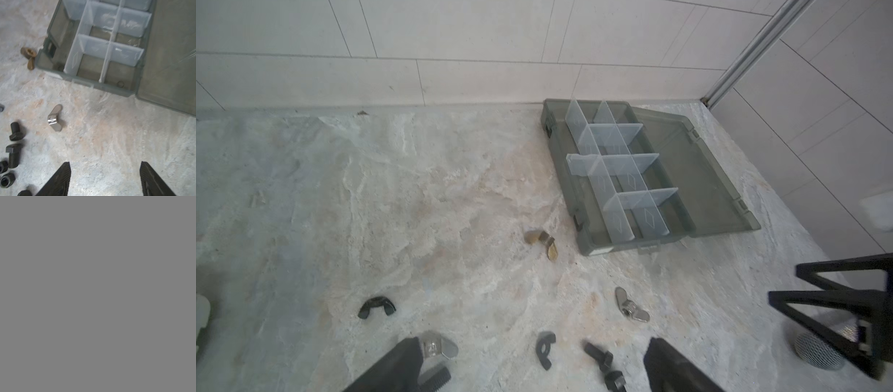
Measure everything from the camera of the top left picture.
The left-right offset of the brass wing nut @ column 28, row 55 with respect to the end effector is 0.169 m left.
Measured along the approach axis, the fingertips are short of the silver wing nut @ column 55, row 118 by 0.131 m.
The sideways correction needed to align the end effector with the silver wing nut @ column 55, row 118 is 0.101 m left.
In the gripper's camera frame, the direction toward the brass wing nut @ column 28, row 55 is up.
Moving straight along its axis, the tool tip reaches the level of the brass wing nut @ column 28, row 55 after 0.210 m.
